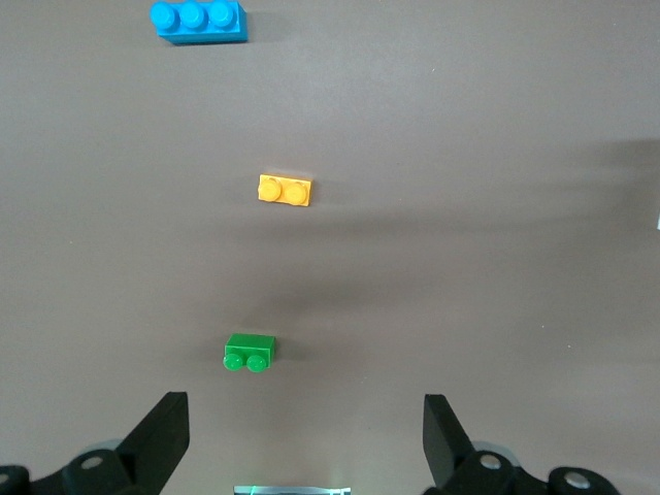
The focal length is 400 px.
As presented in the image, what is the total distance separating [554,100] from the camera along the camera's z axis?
489 millimetres

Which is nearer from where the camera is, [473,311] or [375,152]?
[375,152]

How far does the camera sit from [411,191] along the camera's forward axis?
1.713 ft

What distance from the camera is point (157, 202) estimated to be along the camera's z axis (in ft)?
1.742

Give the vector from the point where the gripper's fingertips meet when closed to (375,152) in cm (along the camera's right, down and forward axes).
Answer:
(6.5, -19.0, 34.5)

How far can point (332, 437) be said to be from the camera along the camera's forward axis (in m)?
0.627

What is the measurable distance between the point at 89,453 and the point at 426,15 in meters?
0.520

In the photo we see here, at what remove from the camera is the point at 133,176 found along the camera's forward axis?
1.714 ft

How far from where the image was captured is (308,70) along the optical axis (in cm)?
48.5

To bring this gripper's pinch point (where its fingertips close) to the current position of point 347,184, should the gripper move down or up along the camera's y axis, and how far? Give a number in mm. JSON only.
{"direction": "up", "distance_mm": 151}

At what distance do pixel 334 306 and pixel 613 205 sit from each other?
0.395m

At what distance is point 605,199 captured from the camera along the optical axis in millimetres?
520

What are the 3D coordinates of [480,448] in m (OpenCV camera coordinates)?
(0.232, 0.310, 0.628)

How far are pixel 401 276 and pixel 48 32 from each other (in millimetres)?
535

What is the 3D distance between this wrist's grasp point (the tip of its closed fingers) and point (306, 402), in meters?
0.479

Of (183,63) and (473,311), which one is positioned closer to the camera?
(183,63)

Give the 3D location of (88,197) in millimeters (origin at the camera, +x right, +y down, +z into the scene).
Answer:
(-328, -73, 531)

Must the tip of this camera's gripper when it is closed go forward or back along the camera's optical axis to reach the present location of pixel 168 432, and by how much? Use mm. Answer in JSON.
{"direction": "back", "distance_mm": 32}

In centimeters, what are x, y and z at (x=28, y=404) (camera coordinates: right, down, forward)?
(-47.6, 23.9, 61.9)

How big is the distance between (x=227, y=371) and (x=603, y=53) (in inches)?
25.61

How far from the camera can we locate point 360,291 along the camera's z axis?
56.0cm

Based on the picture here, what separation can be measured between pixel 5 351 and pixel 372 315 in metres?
0.551

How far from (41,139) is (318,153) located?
14.07 inches

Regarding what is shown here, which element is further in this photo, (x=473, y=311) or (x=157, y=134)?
(x=473, y=311)

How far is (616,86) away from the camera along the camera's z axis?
48.4cm
